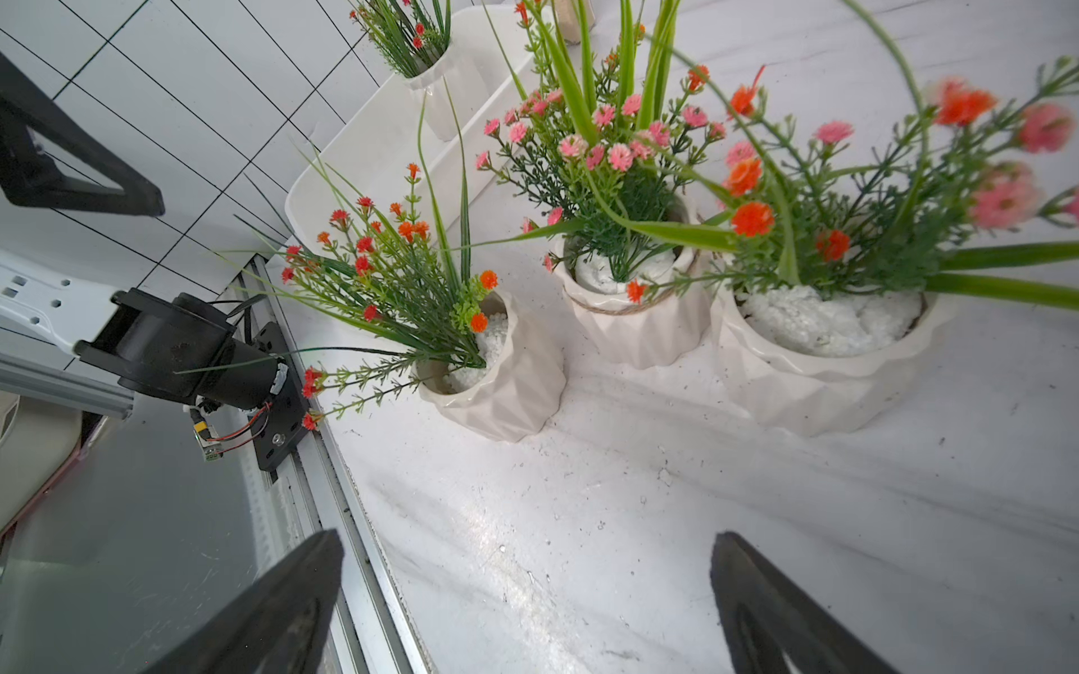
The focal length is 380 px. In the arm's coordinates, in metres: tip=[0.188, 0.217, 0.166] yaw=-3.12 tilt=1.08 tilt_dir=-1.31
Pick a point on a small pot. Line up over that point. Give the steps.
Small pot: pixel (507, 405)
Going straight down, the gripper lands at: (634, 575)
Gap right in the picture ~ -0.057 m
Gap up in the picture ~ 0.084 m
Picture right, in the arm's axes = (cos(yaw), sin(yaw)) = (cos(-3.12), sin(-3.12)) = (-1.000, -0.022)
Picture up, in the arm's axes = (-sin(yaw), cos(yaw)) = (0.022, -1.000)
Move = gap right * picture right + gap up * picture up = -0.057 * (-1.000, -0.022) + 0.084 * (0.022, -1.000) = (0.059, -0.083) m
New position = tip + move = (0.188, 0.217) + (0.059, -0.083) = (0.247, 0.134) m
Distance to move = sqrt(0.059**2 + (-0.083)**2) = 0.102 m
Lined up before moving (within 0.02 m)? 0.102 >= 0.02, so no
